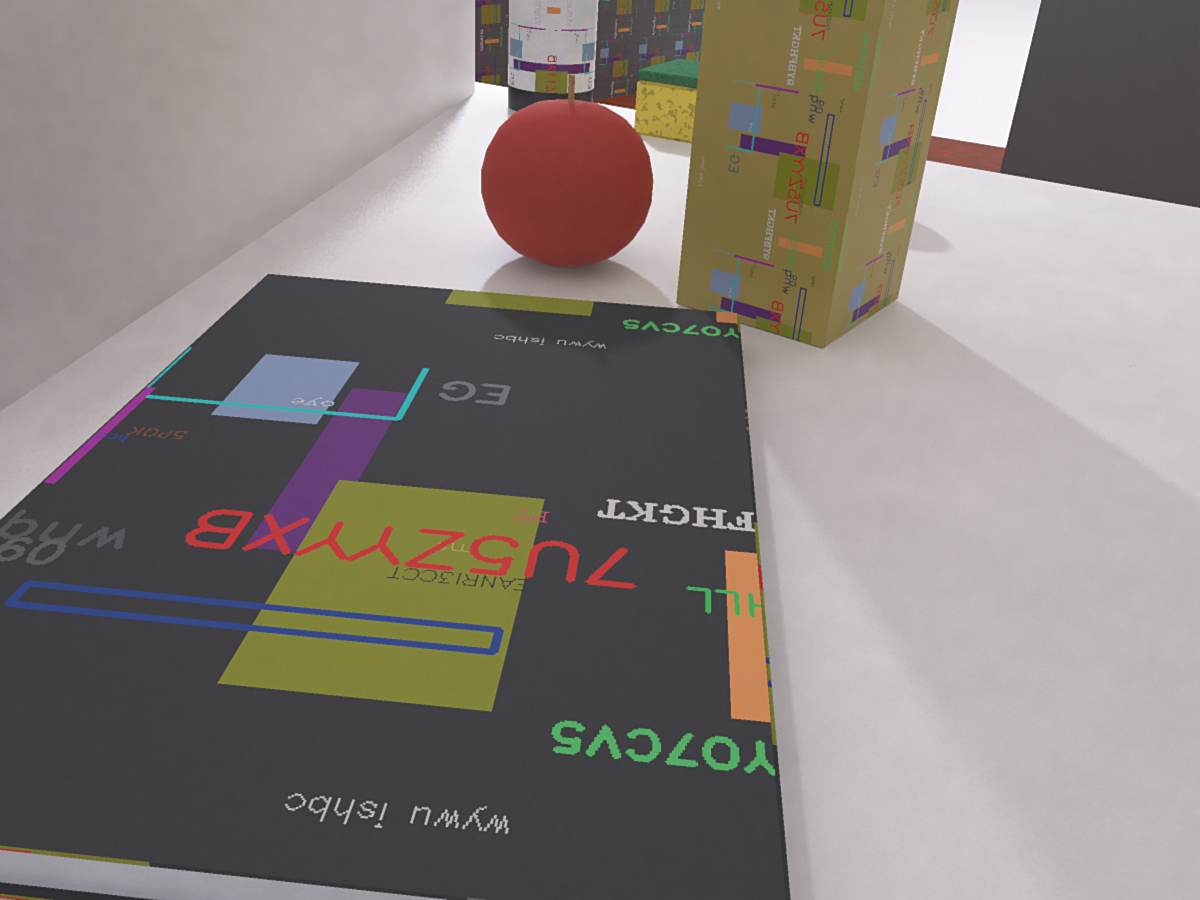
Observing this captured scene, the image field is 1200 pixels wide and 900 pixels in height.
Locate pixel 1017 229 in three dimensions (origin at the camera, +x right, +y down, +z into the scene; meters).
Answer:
(0.208, -0.110, 0.522)

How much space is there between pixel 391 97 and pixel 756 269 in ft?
0.986

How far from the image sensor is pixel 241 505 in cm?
24.1

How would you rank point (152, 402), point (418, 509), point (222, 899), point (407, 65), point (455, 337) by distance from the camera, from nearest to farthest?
point (222, 899) < point (418, 509) < point (152, 402) < point (455, 337) < point (407, 65)

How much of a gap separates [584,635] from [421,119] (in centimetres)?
50.7

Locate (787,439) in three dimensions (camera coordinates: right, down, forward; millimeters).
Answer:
(56, -3, 311)

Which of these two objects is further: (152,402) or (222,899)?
(152,402)

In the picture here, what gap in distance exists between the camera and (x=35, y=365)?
31.1 centimetres

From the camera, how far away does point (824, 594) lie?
24.4 cm

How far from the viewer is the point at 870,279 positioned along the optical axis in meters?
0.388

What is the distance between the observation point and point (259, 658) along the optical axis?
0.196 meters

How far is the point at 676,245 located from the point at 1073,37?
154.7cm

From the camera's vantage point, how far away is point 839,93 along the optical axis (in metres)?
0.335

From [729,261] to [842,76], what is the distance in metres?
0.076

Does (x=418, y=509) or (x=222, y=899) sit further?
(x=418, y=509)

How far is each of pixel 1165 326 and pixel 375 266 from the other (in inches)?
12.39

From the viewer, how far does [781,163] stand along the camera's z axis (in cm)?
35.6

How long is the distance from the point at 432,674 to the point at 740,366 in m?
0.165

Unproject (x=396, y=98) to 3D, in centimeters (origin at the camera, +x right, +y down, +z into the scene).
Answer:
(-11.5, -19.9, 59.3)

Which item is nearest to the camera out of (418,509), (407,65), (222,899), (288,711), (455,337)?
(222,899)

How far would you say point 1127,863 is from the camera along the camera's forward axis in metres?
0.181

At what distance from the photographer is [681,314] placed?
1.186 feet

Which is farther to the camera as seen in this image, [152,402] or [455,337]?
[455,337]
